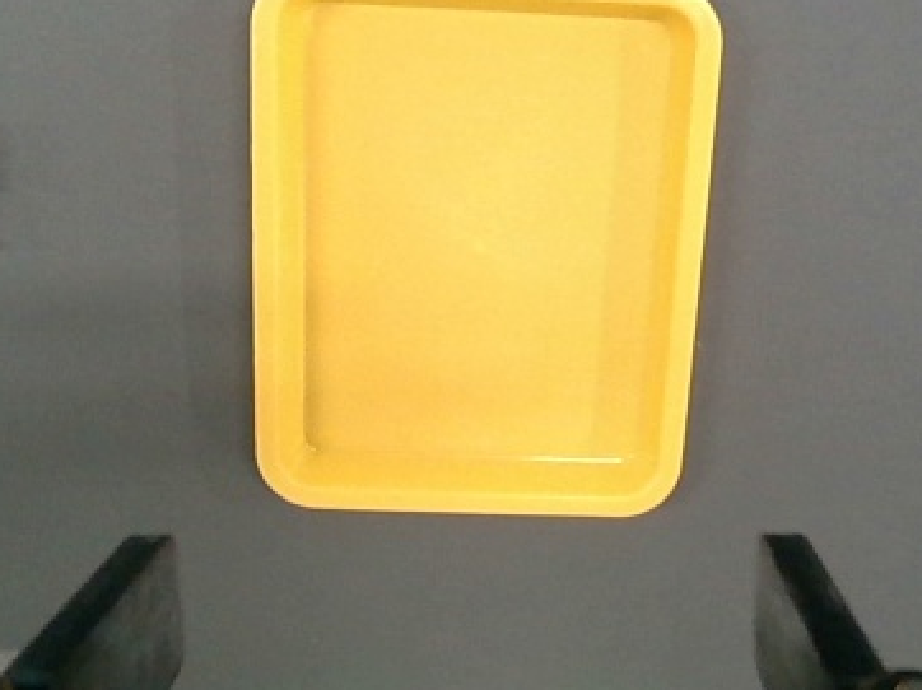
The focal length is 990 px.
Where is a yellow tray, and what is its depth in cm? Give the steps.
Pixel: (482, 141)
Opposite edges: (252, 231), (700, 249)
Apparent size = sqrt((700 - 252)^2 + (249 - 231)^2) = 448 px
Actual size ≈ 26.4 cm
Distance from the camera = focal length * actual size / apparent size = 990 * 26.4 / 448 = 58.3 cm
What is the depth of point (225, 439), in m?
0.635
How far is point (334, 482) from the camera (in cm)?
62.2
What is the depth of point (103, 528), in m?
0.647
